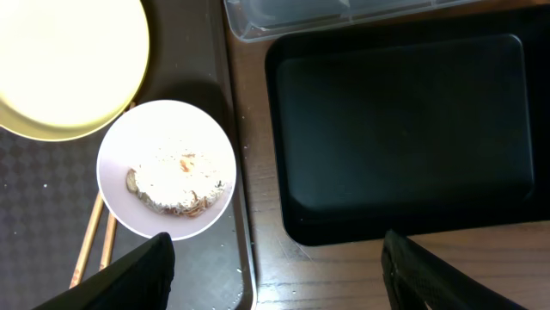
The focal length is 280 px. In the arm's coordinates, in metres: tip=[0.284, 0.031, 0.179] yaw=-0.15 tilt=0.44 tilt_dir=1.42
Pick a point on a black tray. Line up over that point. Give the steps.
Black tray: at (409, 102)
Spot straight below the gripper: (273, 189)
Offset right in the image ≈ 0.136 m
Offset up in the image ≈ 0.089 m
Image right, in the arm's axes = (cos(yaw), sin(yaw)) = (cos(-0.15), sin(-0.15)) = (0.989, -0.149)
Image up, in the arm's axes = (-sin(yaw), cos(yaw)) = (0.149, 0.989)
Move = offset right · image right + offset up · image up = 0.136 · (0.989, -0.149) + 0.089 · (0.149, 0.989) = (0.148, 0.068) m
Target = tip + move = (0.284, 0.031) + (0.148, 0.068) = (0.432, 0.099) m
Distance to move = √(0.148² + 0.068²) = 0.163 m
Lined up already (within 0.02 m)? 0.163 ≥ 0.02, so no
